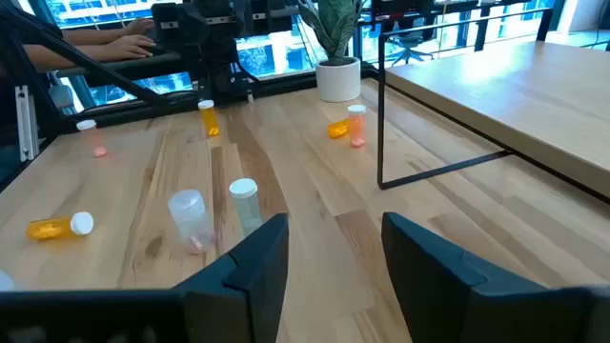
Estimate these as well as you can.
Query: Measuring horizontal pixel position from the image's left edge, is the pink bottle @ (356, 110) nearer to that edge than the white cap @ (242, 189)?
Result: No
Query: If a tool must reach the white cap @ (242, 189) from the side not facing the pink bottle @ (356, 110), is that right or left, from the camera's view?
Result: Left
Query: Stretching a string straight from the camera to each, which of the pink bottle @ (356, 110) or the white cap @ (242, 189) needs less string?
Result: The white cap
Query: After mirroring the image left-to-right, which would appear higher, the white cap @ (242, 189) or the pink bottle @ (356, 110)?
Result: The pink bottle
